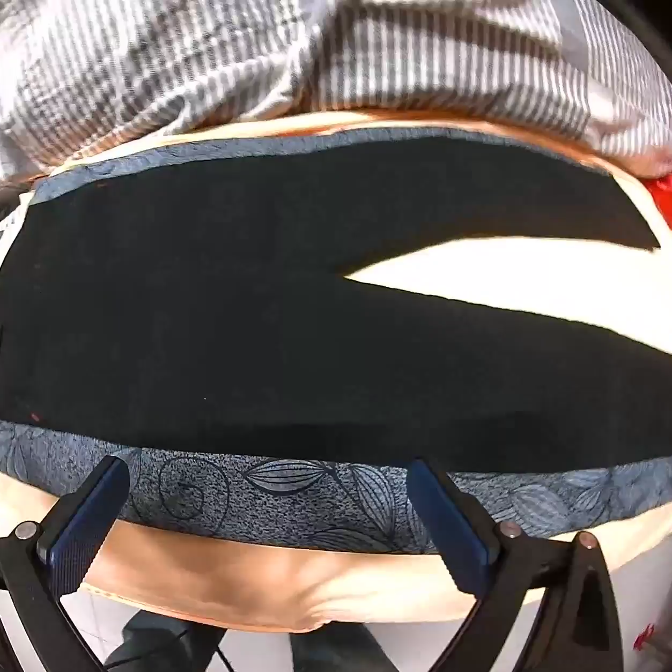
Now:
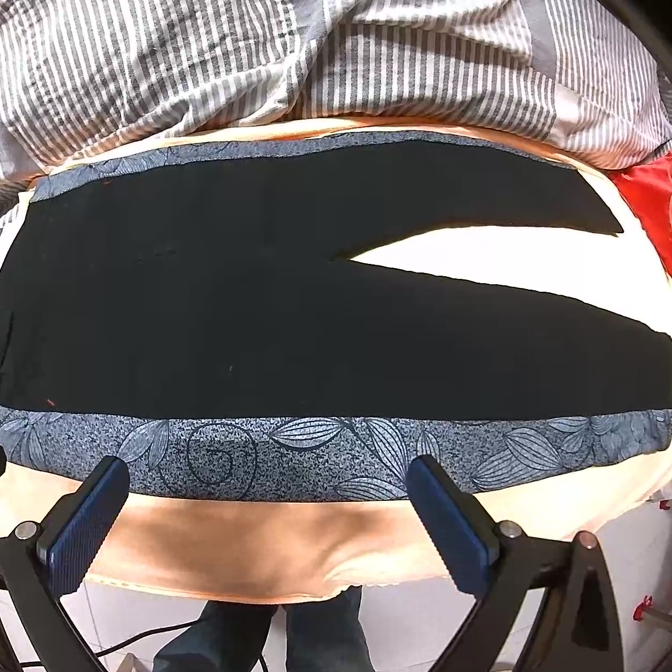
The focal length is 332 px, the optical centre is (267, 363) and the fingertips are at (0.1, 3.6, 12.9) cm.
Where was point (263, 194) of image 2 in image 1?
[262, 198]
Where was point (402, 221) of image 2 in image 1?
[415, 231]
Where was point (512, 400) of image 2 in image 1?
[525, 451]
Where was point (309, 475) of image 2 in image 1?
[283, 521]
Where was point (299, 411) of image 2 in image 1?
[279, 449]
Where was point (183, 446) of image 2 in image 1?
[155, 477]
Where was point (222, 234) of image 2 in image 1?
[214, 242]
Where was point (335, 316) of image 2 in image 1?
[327, 342]
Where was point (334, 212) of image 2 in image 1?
[338, 218]
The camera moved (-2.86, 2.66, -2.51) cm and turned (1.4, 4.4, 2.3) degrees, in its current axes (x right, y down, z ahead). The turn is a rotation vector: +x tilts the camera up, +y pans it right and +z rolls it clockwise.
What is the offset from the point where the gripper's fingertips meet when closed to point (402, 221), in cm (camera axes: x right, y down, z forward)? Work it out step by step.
Same point in image 1: (415, 231)
Lens distortion: too large to triangulate
Depth by eye: about 26.6 cm
Right of the camera: about 12.4 cm
Down from the camera: about -13.0 cm
From the fingertips = (right, down, depth) - fingertips = (12.4, -13.0, 26.6) - (0.1, 3.6, 12.9) = (12.3, -16.6, 13.7) cm
Between the fingers? no
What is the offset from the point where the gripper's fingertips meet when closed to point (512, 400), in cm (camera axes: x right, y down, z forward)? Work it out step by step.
Same point in image 1: (525, 451)
Lens distortion: too large to triangulate
Depth by eye: about 20.2 cm
Right of the camera: about 18.9 cm
Down from the camera: about 2.9 cm
From the fingertips = (right, down, depth) - fingertips = (18.9, 2.9, 20.2) - (0.1, 3.6, 12.9) = (18.8, -0.7, 7.3) cm
Between the fingers? no
